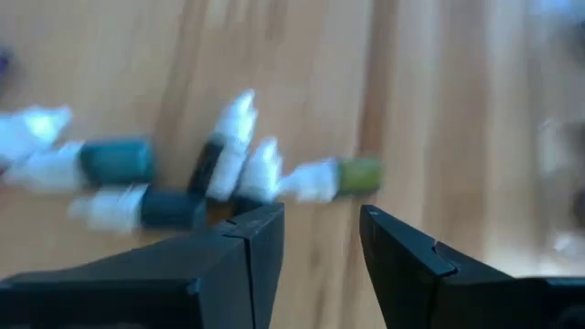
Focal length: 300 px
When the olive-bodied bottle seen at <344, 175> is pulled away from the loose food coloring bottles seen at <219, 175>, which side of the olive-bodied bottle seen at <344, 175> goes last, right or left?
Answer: Left.
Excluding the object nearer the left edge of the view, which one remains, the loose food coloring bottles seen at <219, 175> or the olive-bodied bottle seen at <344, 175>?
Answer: The olive-bodied bottle.
